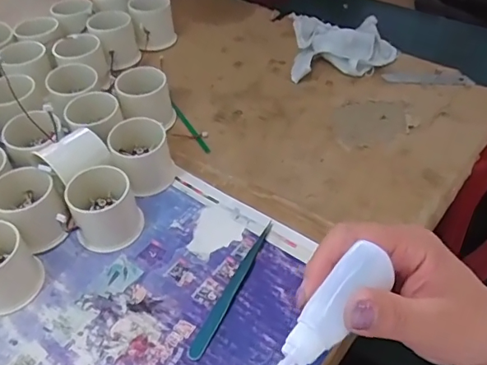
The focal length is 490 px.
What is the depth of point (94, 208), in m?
0.386
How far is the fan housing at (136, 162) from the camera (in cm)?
44.7
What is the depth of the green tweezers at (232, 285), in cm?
38.1
